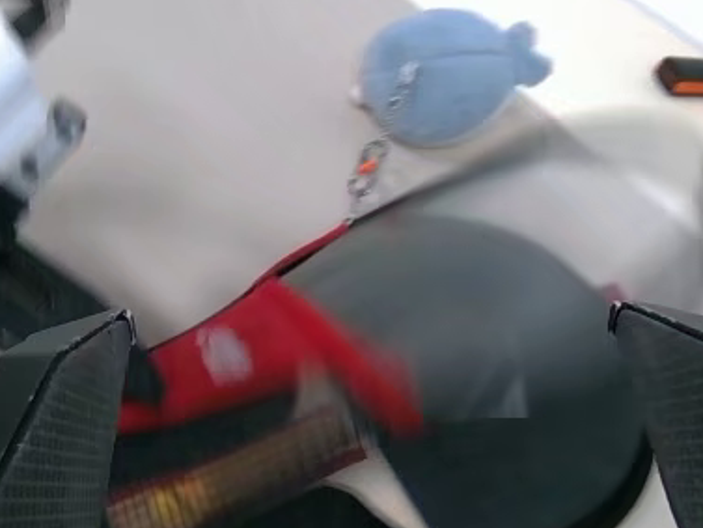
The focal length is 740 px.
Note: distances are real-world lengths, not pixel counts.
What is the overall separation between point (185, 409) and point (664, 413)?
8.50 inches

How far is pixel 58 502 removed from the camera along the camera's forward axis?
74 millimetres

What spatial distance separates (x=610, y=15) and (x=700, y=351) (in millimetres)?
633

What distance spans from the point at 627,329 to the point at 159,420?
0.690 ft

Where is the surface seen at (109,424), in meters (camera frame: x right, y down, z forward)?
(-0.032, 0.021, 0.095)

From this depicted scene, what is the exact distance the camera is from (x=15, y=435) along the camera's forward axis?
66 millimetres

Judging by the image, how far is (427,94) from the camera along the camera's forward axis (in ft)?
1.37

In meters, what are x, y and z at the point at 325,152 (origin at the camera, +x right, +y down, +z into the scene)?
(-0.016, -0.065, 0.427)

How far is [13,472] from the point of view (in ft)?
0.21

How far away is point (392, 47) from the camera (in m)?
0.42

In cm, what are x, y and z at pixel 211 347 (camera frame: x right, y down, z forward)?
(-5.5, 3.3, 28.9)

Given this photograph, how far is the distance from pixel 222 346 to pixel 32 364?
0.22 m

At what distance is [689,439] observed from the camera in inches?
3.56

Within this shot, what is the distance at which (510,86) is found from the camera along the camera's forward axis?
0.42 m

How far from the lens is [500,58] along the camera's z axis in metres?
0.42

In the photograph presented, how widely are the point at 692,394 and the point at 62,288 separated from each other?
0.20 m

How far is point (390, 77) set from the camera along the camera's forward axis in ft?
1.38

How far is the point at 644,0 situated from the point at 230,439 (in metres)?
0.58
